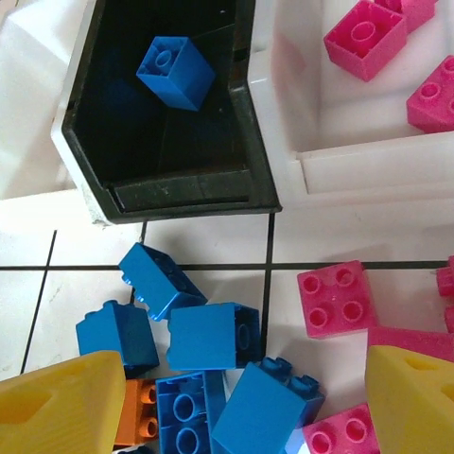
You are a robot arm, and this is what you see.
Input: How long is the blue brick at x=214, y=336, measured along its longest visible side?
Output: ~0.047 m
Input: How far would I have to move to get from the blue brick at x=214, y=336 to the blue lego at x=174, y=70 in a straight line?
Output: ~0.169 m
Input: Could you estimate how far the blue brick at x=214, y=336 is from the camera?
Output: ~0.186 m
